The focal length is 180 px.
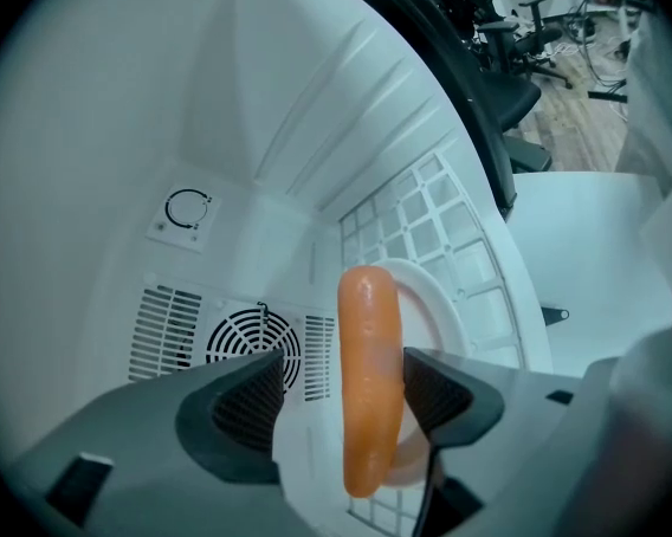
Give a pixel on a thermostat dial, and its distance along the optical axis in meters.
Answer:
(186, 209), 0.137 meters

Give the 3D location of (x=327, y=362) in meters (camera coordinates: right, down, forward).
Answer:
(-0.010, 0.100, 0.178)

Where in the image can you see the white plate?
[433, 295]

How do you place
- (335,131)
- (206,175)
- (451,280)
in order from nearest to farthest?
(451,280) < (335,131) < (206,175)

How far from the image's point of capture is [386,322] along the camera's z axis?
10.8 cm

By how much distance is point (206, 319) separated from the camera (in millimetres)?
123

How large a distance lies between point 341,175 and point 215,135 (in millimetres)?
132

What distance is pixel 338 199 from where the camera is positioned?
20.8 cm

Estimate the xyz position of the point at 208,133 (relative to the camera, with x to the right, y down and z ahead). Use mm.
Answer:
(-120, -124, 121)

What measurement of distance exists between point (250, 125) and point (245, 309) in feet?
0.530

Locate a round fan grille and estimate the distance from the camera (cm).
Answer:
[246,335], 13.7 cm

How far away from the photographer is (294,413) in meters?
0.133

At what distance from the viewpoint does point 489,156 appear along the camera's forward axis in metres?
0.152

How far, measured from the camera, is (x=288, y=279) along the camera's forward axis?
0.186m

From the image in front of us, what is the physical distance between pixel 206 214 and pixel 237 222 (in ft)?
0.104

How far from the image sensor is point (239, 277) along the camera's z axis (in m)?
0.155

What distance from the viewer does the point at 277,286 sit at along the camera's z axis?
17.6 centimetres

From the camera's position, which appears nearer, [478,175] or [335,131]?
[335,131]

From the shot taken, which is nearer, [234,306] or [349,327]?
[349,327]

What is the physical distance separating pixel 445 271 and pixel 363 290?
0.204 ft
